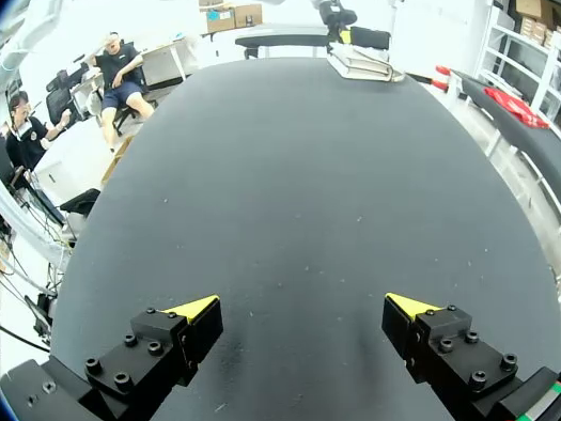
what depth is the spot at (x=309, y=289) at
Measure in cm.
The depth of the spot at (x=309, y=289) is 18.1 centimeters.
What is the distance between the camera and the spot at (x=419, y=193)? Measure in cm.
The distance between the lens and the spot at (x=419, y=193) is 23.9 centimeters.
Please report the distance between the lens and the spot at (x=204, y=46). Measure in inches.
The spot at (x=204, y=46) has a depth from the camera of 70.3 inches.
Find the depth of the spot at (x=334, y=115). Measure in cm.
Relative to the camera, the spot at (x=334, y=115) sits at a depth of 35.5 centimeters.
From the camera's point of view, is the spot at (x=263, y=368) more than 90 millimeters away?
Yes
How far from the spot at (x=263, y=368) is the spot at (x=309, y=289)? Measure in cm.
The spot at (x=309, y=289) and the spot at (x=263, y=368) sit about 7.7 centimeters from each other.
